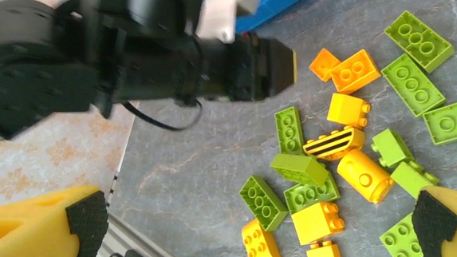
If a flashlight at the lime green brick at (301,169) were aimed straight at the lime green lego at (429,49), which way across the photo would its beam point, left or right?
Answer:
Right
If you rotated this photo by 180 degrees, would the lime green lego at (429,49) be the higher of the two, compared with the lime green brick at (301,169)?
Answer:
No
If the orange block at (356,71) were removed, would the number of items to the left of the gripper, from the camera's view, go down?
Answer:
No
Would sliding the lime green lego at (429,49) leftward in the image start closing the horizontal gap to the orange block at (356,71)?
Answer:
Yes
Does the lime green brick at (301,169) appear somewhere other than left of the photo's centre?
Answer:
Yes
